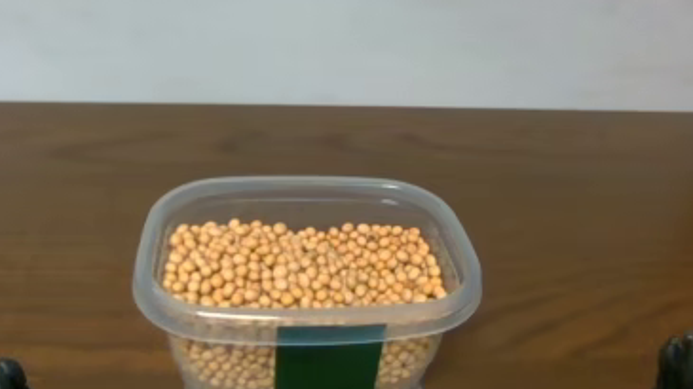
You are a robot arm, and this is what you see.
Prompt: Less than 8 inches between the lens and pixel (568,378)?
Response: No

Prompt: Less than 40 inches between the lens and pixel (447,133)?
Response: Yes

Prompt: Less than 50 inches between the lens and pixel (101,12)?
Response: Yes

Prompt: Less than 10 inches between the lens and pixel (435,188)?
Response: No

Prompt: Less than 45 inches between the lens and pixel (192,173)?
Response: Yes

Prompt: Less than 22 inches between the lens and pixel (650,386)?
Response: Yes

